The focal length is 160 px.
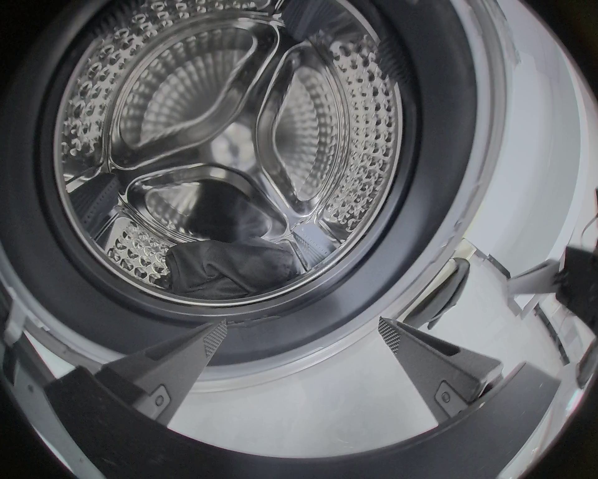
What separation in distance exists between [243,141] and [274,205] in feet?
0.52

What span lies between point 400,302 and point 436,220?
132 millimetres

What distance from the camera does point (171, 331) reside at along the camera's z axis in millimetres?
119

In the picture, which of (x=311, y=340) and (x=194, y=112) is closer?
(x=311, y=340)

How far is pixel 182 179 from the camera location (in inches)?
10.45

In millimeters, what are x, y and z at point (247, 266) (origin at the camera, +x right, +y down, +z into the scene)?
(-85, 47, 260)

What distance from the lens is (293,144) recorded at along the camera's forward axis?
0.31 meters

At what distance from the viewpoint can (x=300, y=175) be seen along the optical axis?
1.176 feet

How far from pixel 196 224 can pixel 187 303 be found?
22.9cm

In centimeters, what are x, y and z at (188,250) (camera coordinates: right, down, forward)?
(-18.7, 2.1, 24.3)

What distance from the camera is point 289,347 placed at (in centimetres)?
14.9

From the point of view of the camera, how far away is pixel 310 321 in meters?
0.17

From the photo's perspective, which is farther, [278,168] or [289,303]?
[278,168]

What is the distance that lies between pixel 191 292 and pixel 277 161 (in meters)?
0.28

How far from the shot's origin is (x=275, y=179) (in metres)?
0.34

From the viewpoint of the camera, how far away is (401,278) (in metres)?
0.14

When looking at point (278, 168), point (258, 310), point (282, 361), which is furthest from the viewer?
point (278, 168)

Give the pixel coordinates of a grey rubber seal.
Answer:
(436, 155)
